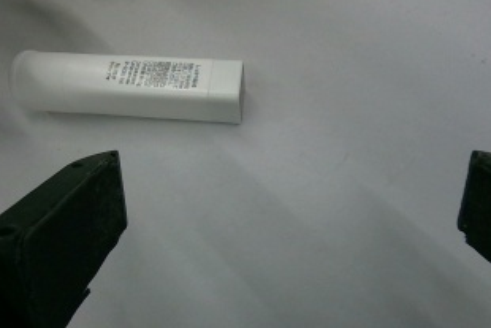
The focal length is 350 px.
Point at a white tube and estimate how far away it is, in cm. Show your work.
Position in the image: (70, 83)
Edge pixels: (10, 81), (241, 92)
Size in pixels = sqrt((241 - 10)^2 + (92 - 81)^2) = 231 px
Real size: about 9.1 cm
Distance = focal length * real size / size in pixels = 350 * 9.1 / 231 = 13.8 cm
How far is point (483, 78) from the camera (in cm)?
14.9
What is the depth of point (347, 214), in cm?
12.3
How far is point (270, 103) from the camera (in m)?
0.145
